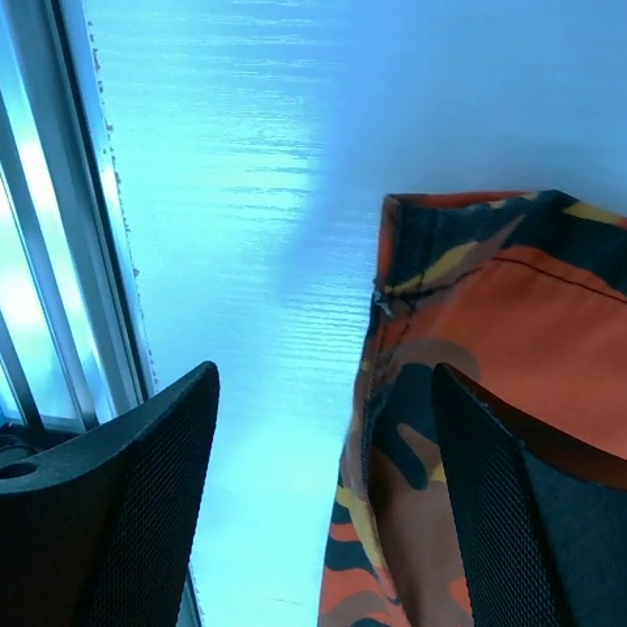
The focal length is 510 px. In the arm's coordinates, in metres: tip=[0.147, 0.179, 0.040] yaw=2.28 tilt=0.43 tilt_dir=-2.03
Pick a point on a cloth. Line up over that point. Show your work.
Cloth: at (598, 320)
Spot straight below the gripper: (339, 326)
Error right in the picture ~ 0.081 m
Error up in the picture ~ 0.013 m
Picture right, in the arm's axes = (cos(yaw), sin(yaw)) = (cos(2.28), sin(2.28)) = (-0.651, 0.759)
Picture up, in the arm's axes = (-sin(yaw), cos(yaw)) = (-0.759, -0.651)
Move = error right * picture right + error up * picture up = 0.081 * (-0.651, 0.759) + 0.013 * (-0.759, -0.651) = (-0.063, 0.053) m
Goal = tip + move = (0.147, 0.179) + (-0.063, 0.053) = (0.084, 0.232) m
Length of the move = sqrt((-0.063)**2 + 0.053**2) = 0.082 m
Lined up already (within 0.02 m)? 0.082 >= 0.02, so no
